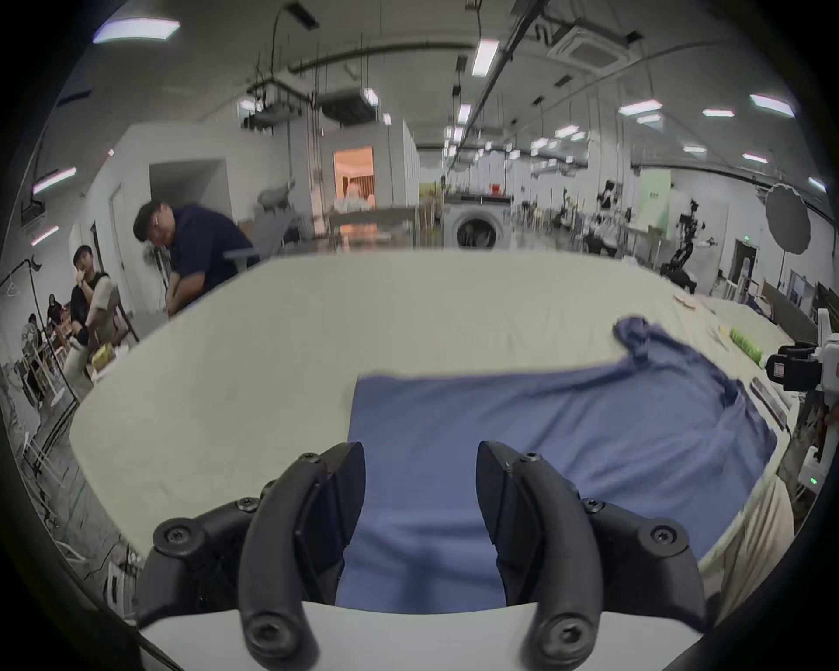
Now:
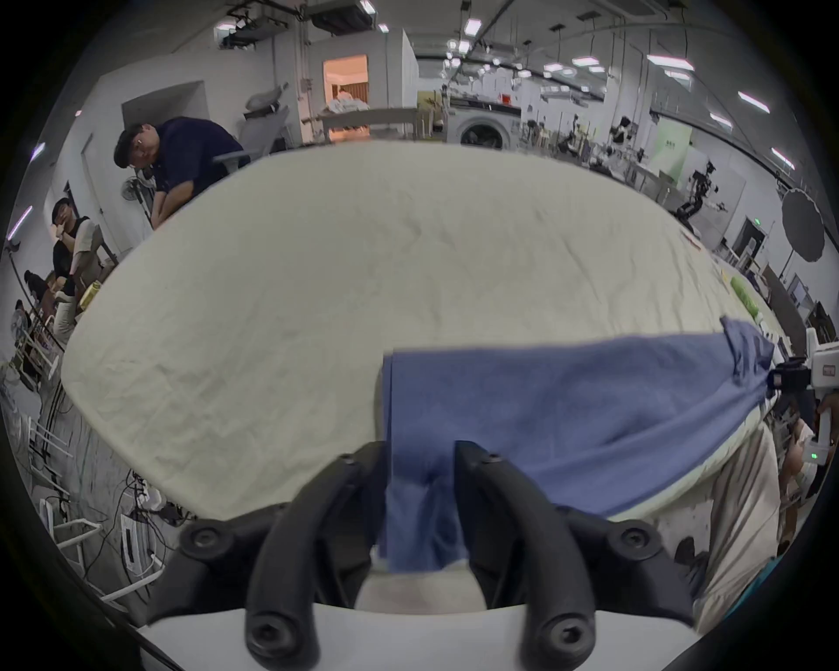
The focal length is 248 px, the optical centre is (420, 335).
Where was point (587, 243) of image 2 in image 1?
[564, 363]
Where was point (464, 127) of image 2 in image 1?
[459, 223]
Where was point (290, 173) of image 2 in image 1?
[288, 288]
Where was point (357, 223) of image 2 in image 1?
[334, 367]
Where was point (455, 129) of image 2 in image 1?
[451, 225]
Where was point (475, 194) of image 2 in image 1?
[452, 321]
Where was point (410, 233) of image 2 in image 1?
[380, 382]
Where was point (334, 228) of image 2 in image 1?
[313, 372]
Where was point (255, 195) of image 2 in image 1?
[254, 312]
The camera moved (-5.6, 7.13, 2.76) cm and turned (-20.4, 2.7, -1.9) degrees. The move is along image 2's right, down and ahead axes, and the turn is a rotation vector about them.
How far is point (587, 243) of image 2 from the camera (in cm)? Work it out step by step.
In image 1: (564, 363)
Lens distortion: too large to triangulate
Depth ≈ 31.2 cm
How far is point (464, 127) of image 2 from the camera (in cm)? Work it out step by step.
In image 1: (459, 223)
Lens distortion: too large to triangulate
Depth ≈ 148.2 cm
